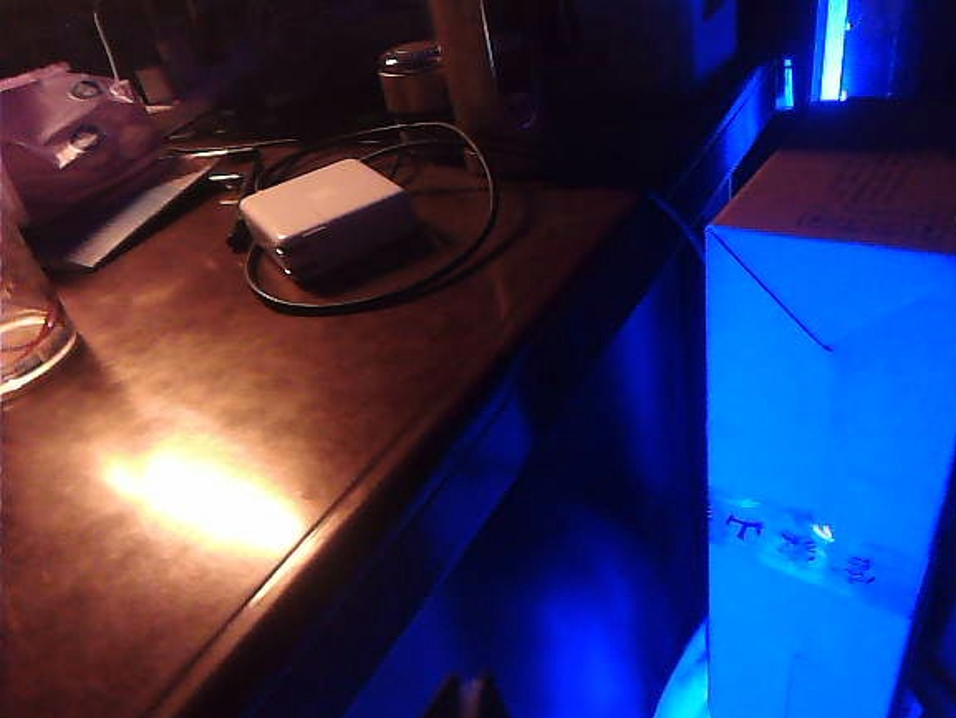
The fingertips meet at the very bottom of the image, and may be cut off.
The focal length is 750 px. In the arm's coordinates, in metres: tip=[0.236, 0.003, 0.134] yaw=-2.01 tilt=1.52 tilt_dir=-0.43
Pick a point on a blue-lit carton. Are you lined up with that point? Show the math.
Blue-lit carton: pixel (845, 450)
Going straight down, the gripper lands: below the picture
Gap right in the picture ≈ 0.123 m
Gap up in the picture ≈ 0.229 m
Picture right, in the arm's axes = (cos(yaw), sin(yaw)) = (cos(-2.01), sin(-2.01)) = (-0.425, -0.905)
Picture up, in the arm's axes = (-sin(yaw), cos(yaw)) = (0.905, -0.425)
Move = gap right * picture right + gap up * picture up = 0.123 * (-0.425, -0.905) + 0.229 * (0.905, -0.425) = (0.155, -0.209) m
New position = tip + move = (0.236, 0.003) + (0.155, -0.209) = (0.391, -0.206) m
Length of the move = sqrt(0.155^2 + (-0.209)^2) = 0.260 m
Lined up (within 0.02 m)? 0.260 >= 0.02, so no
